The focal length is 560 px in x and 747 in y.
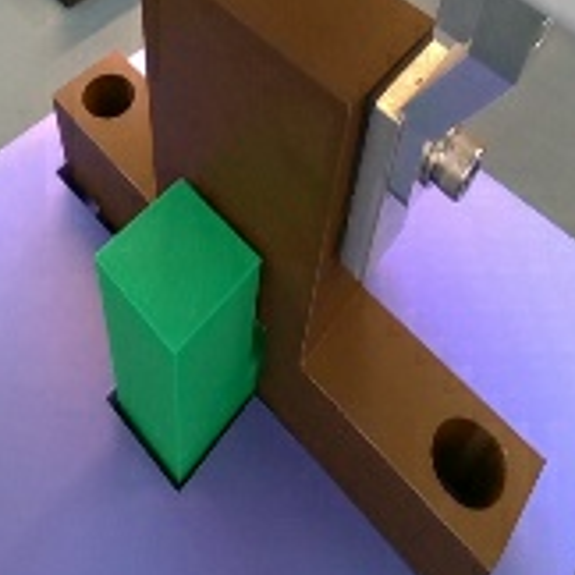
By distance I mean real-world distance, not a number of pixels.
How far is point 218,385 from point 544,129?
0.932ft

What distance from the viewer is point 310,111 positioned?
11.6 centimetres

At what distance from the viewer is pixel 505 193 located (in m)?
0.245

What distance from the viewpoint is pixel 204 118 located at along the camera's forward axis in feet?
0.470

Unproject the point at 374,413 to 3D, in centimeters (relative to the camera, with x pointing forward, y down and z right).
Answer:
(16.6, 2.7, 2.5)

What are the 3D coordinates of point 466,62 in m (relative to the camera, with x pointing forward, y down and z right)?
(0.098, -0.029, 0.031)

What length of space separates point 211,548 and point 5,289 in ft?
0.327

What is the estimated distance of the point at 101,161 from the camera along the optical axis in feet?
0.674

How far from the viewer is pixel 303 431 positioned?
17.9cm

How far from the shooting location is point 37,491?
159 millimetres

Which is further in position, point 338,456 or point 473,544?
point 338,456

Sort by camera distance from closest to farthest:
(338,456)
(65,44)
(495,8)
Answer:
(495,8)
(338,456)
(65,44)

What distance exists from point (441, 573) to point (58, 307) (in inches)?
5.42

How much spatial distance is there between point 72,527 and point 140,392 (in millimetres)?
36

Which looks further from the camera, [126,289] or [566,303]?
[566,303]

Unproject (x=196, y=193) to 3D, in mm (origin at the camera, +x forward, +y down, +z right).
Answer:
(163, -21, -27)

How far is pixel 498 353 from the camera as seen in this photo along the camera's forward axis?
207mm

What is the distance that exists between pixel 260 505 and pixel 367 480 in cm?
3.2

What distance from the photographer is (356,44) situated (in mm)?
117

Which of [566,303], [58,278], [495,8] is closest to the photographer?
[495,8]

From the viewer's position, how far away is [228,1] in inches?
4.72

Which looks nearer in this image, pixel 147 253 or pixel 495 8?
pixel 495 8

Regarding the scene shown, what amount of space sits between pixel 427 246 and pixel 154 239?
4.92 inches
